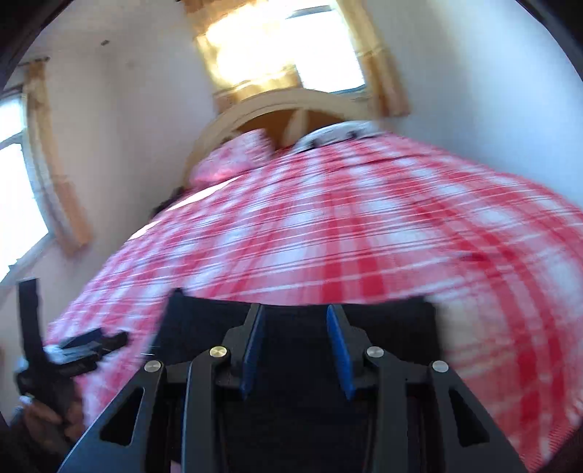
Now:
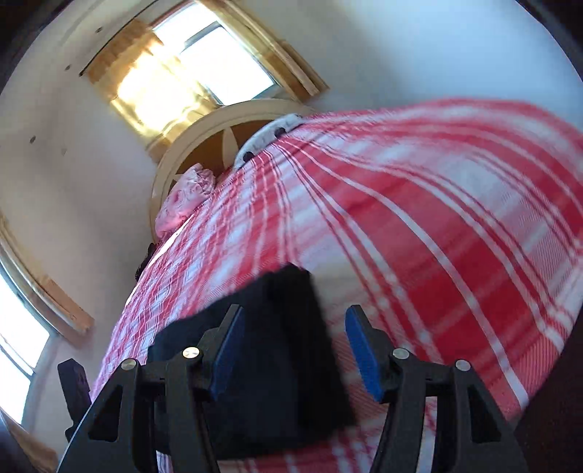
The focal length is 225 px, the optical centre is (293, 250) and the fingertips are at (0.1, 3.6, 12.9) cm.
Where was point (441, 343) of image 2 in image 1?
[524, 405]
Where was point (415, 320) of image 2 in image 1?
[514, 382]
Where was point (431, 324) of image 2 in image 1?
[522, 388]
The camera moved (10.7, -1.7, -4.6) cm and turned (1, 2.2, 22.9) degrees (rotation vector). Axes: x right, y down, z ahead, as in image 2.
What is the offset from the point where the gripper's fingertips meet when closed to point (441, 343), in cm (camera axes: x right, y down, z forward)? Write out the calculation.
In image 1: (524, 405)
Lens distortion: too large to triangulate
Estimated depth ≈ 11.3 cm
Right of the camera ≈ 9.6 cm
Down from the camera ≈ 6.0 cm
Offset = (right, down, depth) − fingertips = (9.6, 6.0, 11.3) − (0.1, 3.6, 12.9) = (9.5, 2.4, -1.6) cm
If I closed now, would that point be between the fingertips? no
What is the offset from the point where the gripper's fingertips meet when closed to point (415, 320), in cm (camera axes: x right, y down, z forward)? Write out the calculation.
In image 1: (514, 382)
Lens distortion: too large to triangulate
Estimated depth ≈ 13.2 cm
Right of the camera ≈ 8.3 cm
Down from the camera ≈ 4.8 cm
Offset = (right, down, depth) − fingertips = (8.3, 4.8, 13.2) − (0.1, 3.6, 12.9) = (8.2, 1.2, 0.3) cm
If I closed now, would that point be between the fingertips? no
